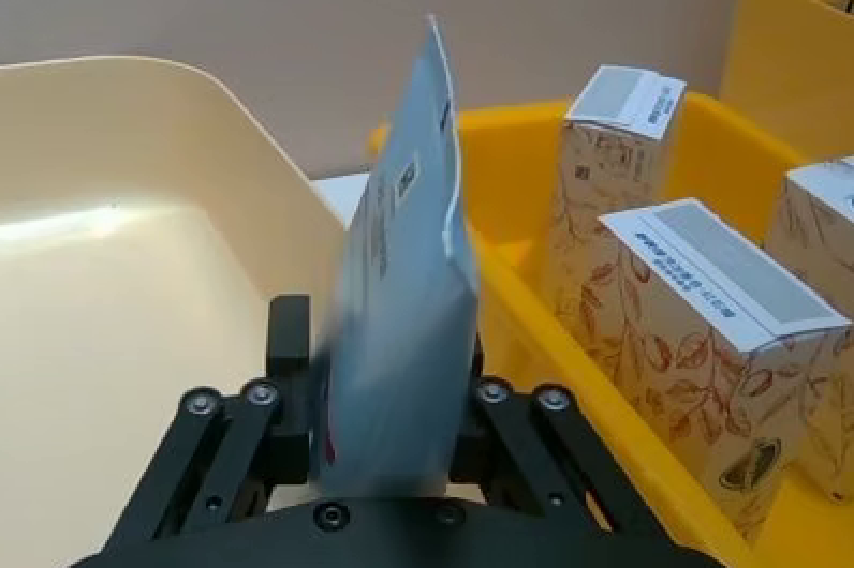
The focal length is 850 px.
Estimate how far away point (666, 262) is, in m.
0.230
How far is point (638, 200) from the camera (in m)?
0.305
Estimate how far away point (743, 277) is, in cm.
22.4
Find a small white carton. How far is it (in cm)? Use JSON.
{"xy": [713, 339], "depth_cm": 21.0}
